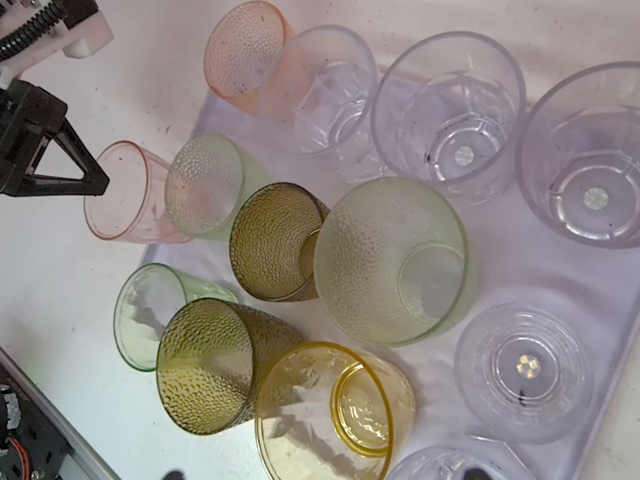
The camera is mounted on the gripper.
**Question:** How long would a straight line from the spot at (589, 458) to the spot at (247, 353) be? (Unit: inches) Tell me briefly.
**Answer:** From the spot at (589, 458) to the spot at (247, 353) it is 8.2in.

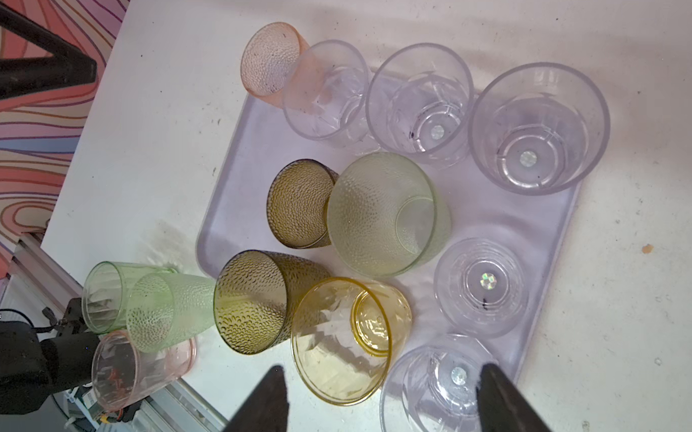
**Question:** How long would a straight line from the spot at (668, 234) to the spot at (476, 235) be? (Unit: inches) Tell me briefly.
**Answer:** From the spot at (668, 234) to the spot at (476, 235) it is 5.6in.

